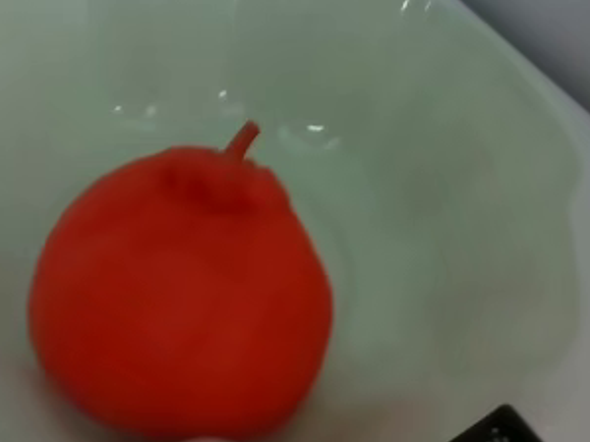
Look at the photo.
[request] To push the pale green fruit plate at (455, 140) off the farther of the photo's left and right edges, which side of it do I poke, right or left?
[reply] right
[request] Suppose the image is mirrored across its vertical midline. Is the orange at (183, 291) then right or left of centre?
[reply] right
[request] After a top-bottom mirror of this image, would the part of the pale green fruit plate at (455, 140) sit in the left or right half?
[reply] right
